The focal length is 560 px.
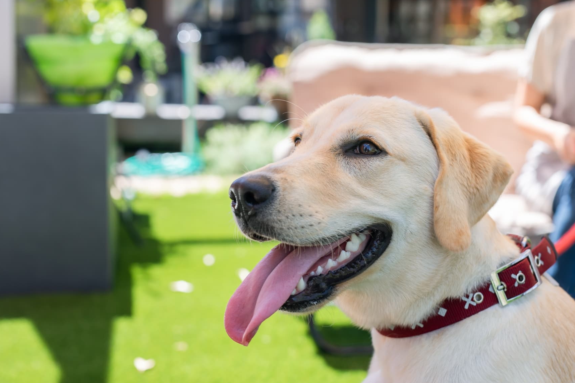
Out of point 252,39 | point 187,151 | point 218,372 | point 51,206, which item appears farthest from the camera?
point 252,39

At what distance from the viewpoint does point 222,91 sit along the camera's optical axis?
9415mm

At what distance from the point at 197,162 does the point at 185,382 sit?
5.67 metres

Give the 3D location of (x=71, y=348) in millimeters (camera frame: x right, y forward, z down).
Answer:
(-1090, 2857, 794)

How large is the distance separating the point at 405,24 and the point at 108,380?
38.3 ft

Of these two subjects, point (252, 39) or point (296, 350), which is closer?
point (296, 350)

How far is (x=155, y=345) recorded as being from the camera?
293cm

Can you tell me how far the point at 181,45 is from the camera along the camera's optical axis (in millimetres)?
9308

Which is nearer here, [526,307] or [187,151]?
[526,307]

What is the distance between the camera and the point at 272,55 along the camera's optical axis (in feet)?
38.9

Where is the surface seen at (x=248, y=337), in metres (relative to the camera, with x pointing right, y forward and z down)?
(-0.10, 1.40, 0.36)

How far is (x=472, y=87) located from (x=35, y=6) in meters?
3.16

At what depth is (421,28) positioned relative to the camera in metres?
12.8

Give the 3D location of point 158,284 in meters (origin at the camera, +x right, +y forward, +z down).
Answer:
(-0.88, 3.83, 0.63)

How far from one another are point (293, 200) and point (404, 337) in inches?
18.8

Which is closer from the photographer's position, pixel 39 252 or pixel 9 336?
pixel 9 336

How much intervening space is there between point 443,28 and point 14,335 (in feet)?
38.5

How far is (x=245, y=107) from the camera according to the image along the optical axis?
9448mm

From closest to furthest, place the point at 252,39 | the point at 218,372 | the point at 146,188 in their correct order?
the point at 218,372 < the point at 146,188 < the point at 252,39

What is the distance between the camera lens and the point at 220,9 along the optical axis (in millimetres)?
12187

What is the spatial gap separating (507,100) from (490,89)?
0.43 feet

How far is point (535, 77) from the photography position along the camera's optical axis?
9.60 ft

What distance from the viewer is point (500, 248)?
1.53m
